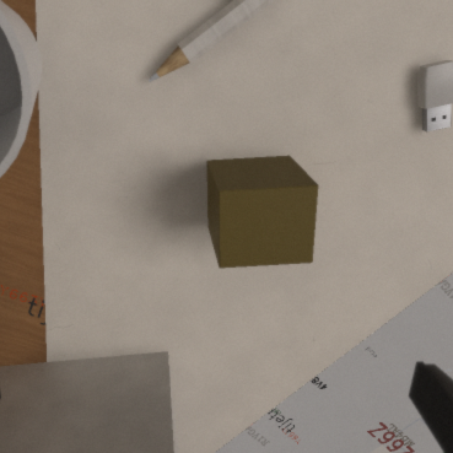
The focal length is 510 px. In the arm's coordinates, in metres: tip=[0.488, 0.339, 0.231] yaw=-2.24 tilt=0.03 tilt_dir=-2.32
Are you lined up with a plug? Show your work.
Plug: pixel (436, 93)
Where the gripper would land: (171, 163)
Error right in the image ≈ 0.126 m
Error up in the image ≈ 0.033 m
Image right, in the arm's axes = (cos(yaw), sin(yaw)) = (cos(-2.24), sin(-2.24)) = (-0.620, -0.784)
Image up, in the arm's axes = (-sin(yaw), cos(yaw)) = (0.784, -0.620)
Move = error right × image right + error up × image up = 0.126 × (-0.620, -0.784) + 0.033 × (0.784, -0.620) = (-0.052, -0.119) m
Goal = tip + move = (0.488, 0.339) + (-0.052, -0.119) = (0.436, 0.220) m
Length of the move = √((-0.052)² + (-0.119)²) = 0.130 m
Lined up (within 0.02 m)? 0.130 ≥ 0.02, so no
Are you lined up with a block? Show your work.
Block: pixel (260, 211)
Where the gripper would land: (171, 163)
Error right in the image ≈ 0.037 m
Error up in the image ≈ -0.009 m
Image right, in the arm's axes = (cos(yaw), sin(yaw)) = (cos(-2.24), sin(-2.24)) = (-0.620, -0.784)
Image up, in the arm's axes = (-sin(yaw), cos(yaw)) = (0.784, -0.620)
Move = error right × image right + error up × image up = 0.037 × (-0.620, -0.784) + (-0.009) × (0.784, -0.620) = (-0.030, -0.023) m
Goal = tip + move = (0.488, 0.339) + (-0.030, -0.023) = (0.458, 0.316) m
Length of the move = √((-0.030)² + (-0.023)²) = 0.038 m
Lined up (within 0.02 m)? 0.038 ≥ 0.02, so no
